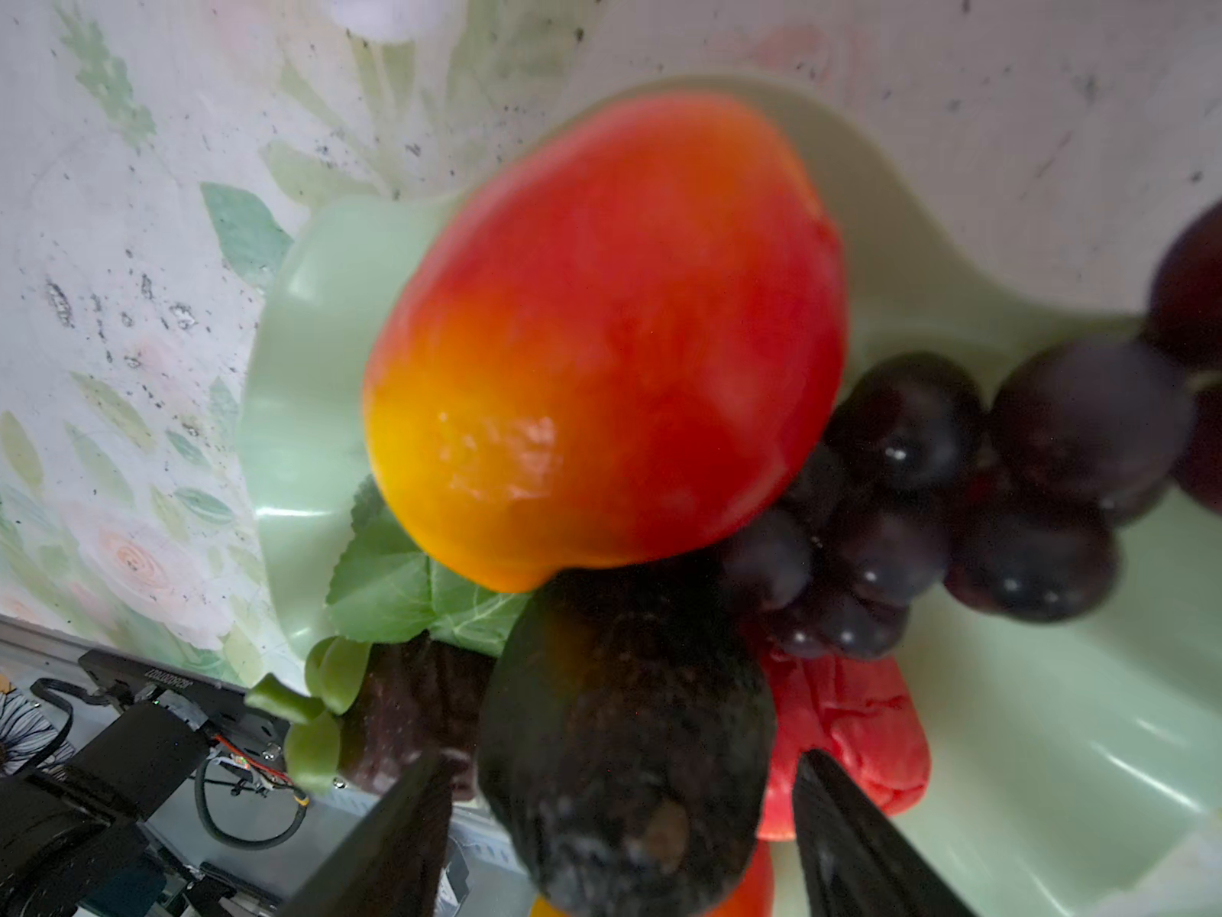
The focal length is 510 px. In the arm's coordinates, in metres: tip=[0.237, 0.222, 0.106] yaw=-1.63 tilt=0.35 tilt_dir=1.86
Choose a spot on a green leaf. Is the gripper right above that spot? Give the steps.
Green leaf: pixel (393, 586)
Spot straight below the gripper: (707, 493)
Gap right in the picture ≈ -0.061 m
Gap up in the picture ≈ 0.009 m, after correcting for the viewing angle (in raw pixels, the point is below the landing spot)
Picture right, in the arm's axes = (cos(yaw), sin(yaw)) = (cos(-1.63), sin(-1.63)) = (-0.059, -0.998)
Picture up, in the arm's axes = (-sin(yaw), cos(yaw)) = (0.998, -0.059)
Move = gap right · picture right + gap up · picture up = -0.061 · (-0.059, -0.998) + 0.009 · (0.998, -0.059) = (0.013, 0.060) m
Target = tip + move = (0.237, 0.222) + (0.013, 0.060) = (0.250, 0.282) m
Distance to move = √(0.013² + 0.060²) = 0.061 m
Lined up (within 0.02 m)? 0.061 ≥ 0.02, so no
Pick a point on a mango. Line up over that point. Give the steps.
Mango: pixel (601, 334)
Spot straight below the gripper: (707, 493)
Gap right in the picture ≈ 0.000 m
Gap up in the picture ≈ 0.078 m
Picture right, in the arm's axes = (cos(yaw), sin(yaw)) = (cos(-1.63), sin(-1.63)) = (-0.059, -0.998)
Picture up, in the arm's axes = (-sin(yaw), cos(yaw)) = (0.998, -0.059)
Move = gap right · picture right + gap up · picture up = 0.000 · (-0.059, -0.998) + 0.078 · (0.998, -0.059) = (0.078, -0.005) m
Target = tip + move = (0.237, 0.222) + (0.078, -0.005) = (0.315, 0.217) m
Distance to move = √(0.078² + (-0.005)²) = 0.078 m
Lined up already (within 0.02 m)? 0.078 ≥ 0.02, so no
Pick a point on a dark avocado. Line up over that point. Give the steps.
Dark avocado: pixel (619, 740)
Spot straight below the gripper: (707, 493)
Gap right in the picture ≈ 0.004 m
Gap up in the picture ≈ 0.027 m, after correcting for the viewing angle (in raw pixels, the point is below the landing spot)
Picture right, in the arm's axes = (cos(yaw), sin(yaw)) = (cos(-1.63), sin(-1.63)) = (-0.059, -0.998)
Picture up, in the arm's axes = (-sin(yaw), cos(yaw)) = (0.998, -0.059)
Move = gap right · picture right + gap up · picture up = 0.004 · (-0.059, -0.998) + 0.027 · (0.998, -0.059) = (0.027, -0.006) m
Target = tip + move = (0.237, 0.222) + (0.027, -0.006) = (0.264, 0.216) m
Distance to move = √(0.027² + (-0.006)²) = 0.028 m
Lined up already (within 0.02 m)? 0.028 ≥ 0.02, so no
